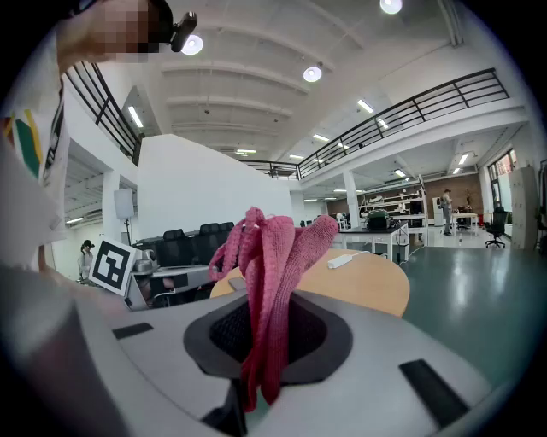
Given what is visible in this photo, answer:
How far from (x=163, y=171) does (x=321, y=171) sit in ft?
15.31

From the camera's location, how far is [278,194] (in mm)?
3583

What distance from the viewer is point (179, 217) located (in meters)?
2.18

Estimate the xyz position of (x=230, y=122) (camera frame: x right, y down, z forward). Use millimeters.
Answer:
(-1867, -4639, 4930)

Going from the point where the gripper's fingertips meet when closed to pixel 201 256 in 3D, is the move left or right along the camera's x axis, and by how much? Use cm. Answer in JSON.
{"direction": "left", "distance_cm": 100.1}

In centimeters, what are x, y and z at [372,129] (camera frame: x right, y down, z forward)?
(305.7, -285.0, 281.4)

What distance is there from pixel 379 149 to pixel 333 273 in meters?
3.79

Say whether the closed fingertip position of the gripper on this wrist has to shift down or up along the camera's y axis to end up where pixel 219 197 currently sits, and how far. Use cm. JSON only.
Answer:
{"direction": "up", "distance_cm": 60.1}

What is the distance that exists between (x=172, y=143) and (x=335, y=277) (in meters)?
3.40

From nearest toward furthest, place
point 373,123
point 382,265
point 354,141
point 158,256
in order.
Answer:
point 382,265 < point 158,256 < point 373,123 < point 354,141

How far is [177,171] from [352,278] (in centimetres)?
302.8

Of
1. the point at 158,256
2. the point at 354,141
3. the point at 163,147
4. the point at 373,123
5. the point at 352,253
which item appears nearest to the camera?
the point at 352,253

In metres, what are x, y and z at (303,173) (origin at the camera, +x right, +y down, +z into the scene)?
(1.596, -2.423, 5.985)

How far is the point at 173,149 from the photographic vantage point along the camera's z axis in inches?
82.44

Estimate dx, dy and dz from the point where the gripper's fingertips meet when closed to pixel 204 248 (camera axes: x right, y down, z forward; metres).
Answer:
(-0.947, 0.314, 1.626)

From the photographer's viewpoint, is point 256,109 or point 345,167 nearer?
point 345,167

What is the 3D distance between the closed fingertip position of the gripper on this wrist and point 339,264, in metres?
0.67

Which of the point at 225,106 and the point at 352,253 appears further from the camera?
the point at 225,106

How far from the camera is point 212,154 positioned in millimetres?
2535

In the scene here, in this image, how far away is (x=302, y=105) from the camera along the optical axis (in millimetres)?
4550

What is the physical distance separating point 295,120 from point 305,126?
0.75m

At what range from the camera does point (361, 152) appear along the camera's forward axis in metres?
2.89

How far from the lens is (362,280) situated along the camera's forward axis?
429mm

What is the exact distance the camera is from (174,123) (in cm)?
386.4

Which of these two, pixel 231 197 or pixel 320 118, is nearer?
pixel 231 197

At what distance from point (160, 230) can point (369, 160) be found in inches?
202.58

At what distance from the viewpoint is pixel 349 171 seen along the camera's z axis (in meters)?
3.56
